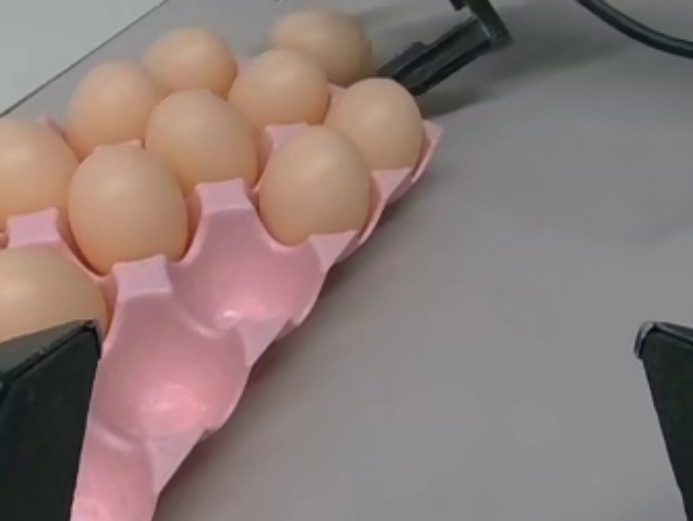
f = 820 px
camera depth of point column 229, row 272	25.8cm
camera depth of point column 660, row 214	33.0cm
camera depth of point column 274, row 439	25.2cm
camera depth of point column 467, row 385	26.9cm
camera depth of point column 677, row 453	9.7cm
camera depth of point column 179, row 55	32.0cm
